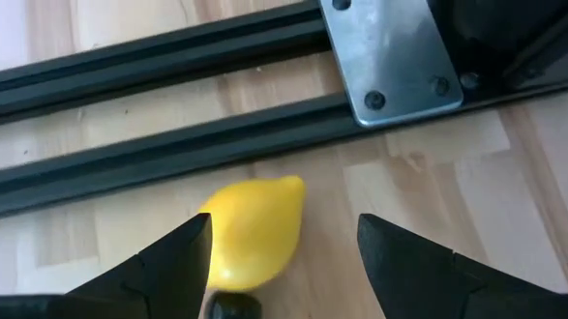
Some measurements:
the yellow lemon-shaped fruit at x=250, y=232 side relative to gripper (left/right): Left
fingertips to the yellow lemon-shaped fruit at x=250, y=232 along approach axis: 19 millimetres
Aim at the yellow lemon-shaped fruit at x=250, y=232 image vertical direction: Down
